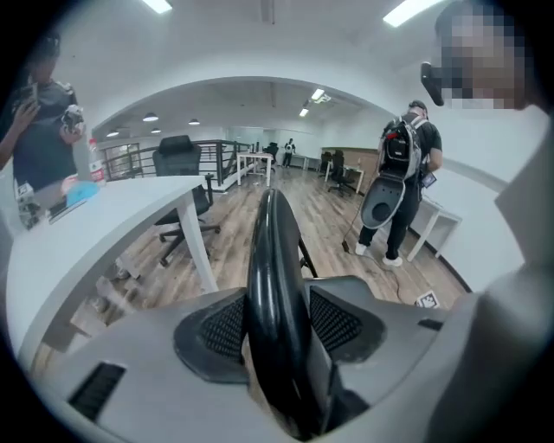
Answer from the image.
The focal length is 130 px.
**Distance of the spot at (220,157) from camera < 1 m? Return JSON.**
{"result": false}

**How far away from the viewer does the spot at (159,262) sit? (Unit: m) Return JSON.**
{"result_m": 0.86}

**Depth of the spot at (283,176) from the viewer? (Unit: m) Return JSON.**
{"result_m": 4.58}

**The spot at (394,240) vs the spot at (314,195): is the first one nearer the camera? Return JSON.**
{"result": true}

